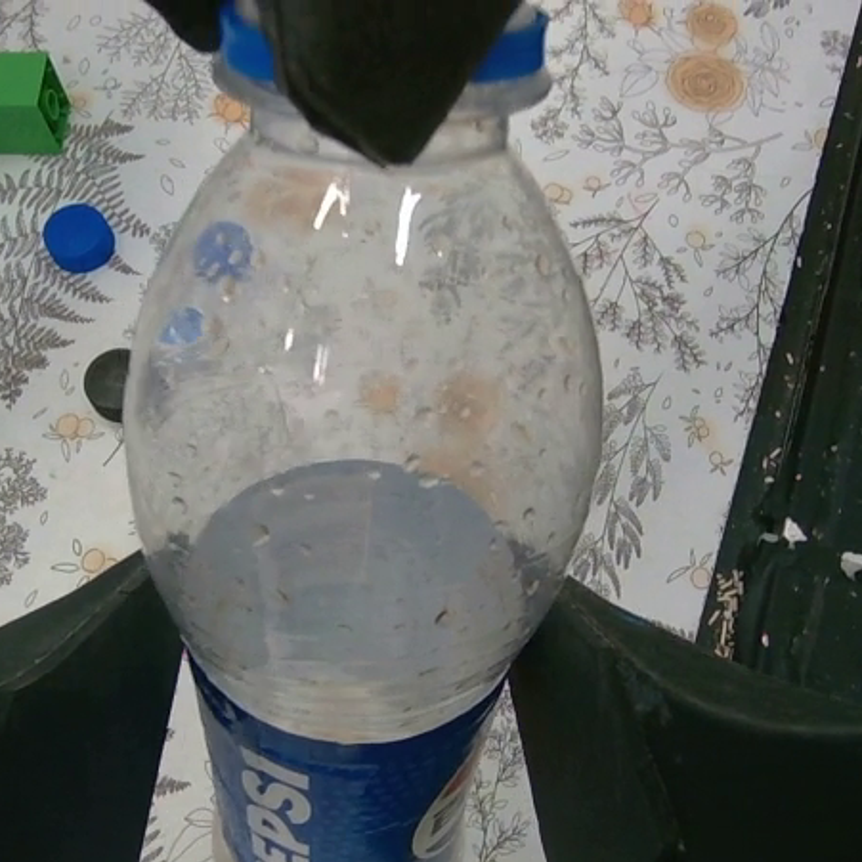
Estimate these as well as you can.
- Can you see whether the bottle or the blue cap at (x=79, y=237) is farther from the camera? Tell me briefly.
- The blue cap lies farther out.
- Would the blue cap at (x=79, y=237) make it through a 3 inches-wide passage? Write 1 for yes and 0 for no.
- 1
